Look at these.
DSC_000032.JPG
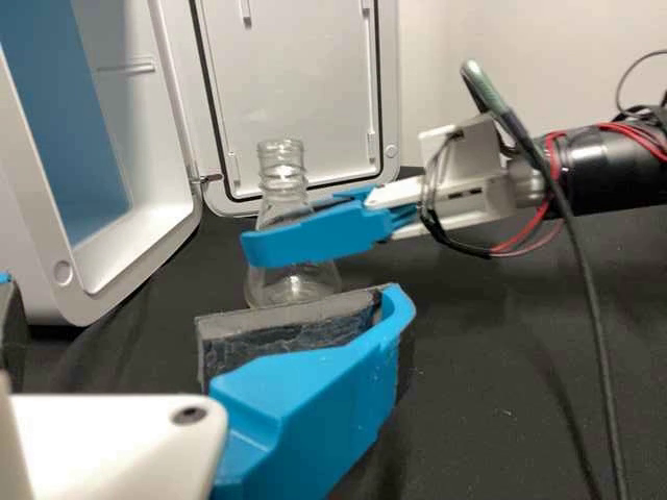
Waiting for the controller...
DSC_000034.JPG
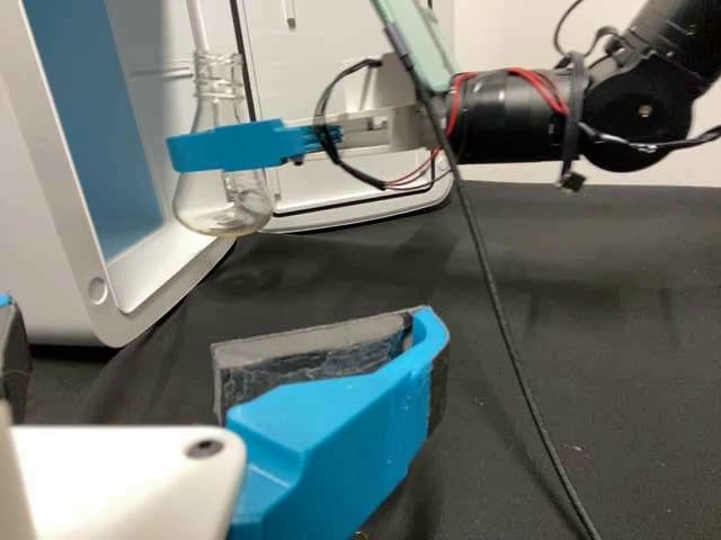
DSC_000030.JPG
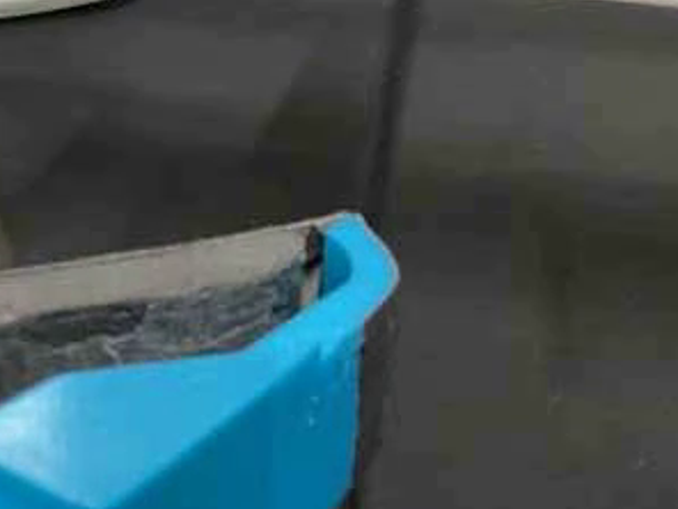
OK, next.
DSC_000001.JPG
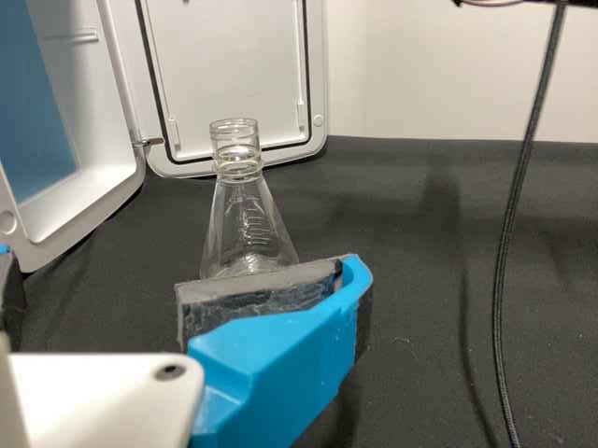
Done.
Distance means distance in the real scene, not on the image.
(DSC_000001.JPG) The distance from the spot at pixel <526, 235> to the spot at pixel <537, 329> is 138 mm.
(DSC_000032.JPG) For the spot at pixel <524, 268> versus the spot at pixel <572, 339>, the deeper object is the spot at pixel <524, 268>.
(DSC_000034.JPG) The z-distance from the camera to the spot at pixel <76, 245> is 334 mm.
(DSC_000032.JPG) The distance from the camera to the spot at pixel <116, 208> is 540 mm.
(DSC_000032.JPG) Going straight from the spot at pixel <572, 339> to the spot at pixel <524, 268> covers 103 mm.
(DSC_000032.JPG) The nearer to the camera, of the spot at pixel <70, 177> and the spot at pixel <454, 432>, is the spot at pixel <454, 432>.
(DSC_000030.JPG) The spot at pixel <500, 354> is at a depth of 342 mm.
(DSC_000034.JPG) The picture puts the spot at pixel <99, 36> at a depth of 477 mm.
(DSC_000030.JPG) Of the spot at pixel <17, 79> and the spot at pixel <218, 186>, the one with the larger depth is the spot at pixel <17, 79>.
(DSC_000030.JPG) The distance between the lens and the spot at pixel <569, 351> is 348 mm.
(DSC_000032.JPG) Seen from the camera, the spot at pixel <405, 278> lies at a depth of 418 mm.
